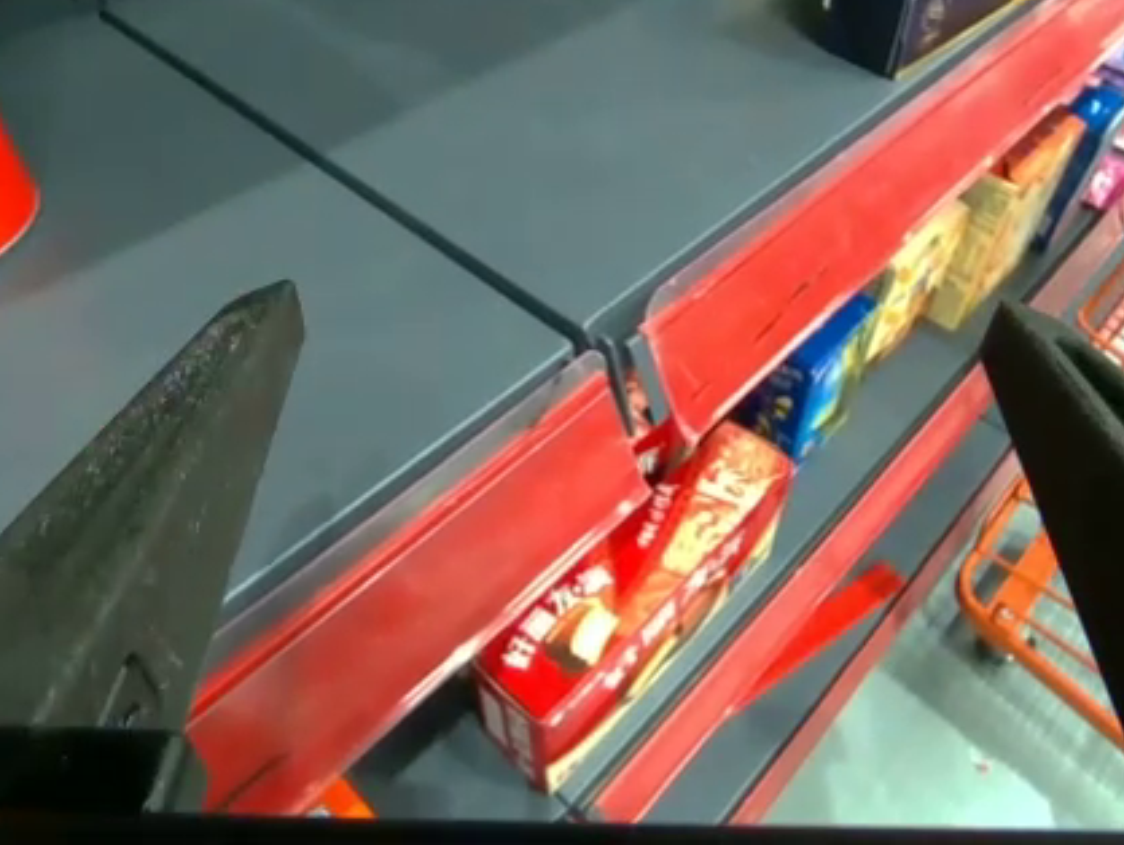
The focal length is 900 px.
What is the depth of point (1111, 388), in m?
0.10
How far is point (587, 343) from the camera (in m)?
0.24
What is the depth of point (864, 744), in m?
1.05
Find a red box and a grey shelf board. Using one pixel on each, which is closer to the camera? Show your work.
Red box: pixel (582, 655), depth ≈ 50.6 cm
Grey shelf board: pixel (576, 106), depth ≈ 31.9 cm
Depths: 31.9 < 50.6
Answer: grey shelf board
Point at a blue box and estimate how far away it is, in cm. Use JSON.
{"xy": [791, 410], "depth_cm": 66.8}
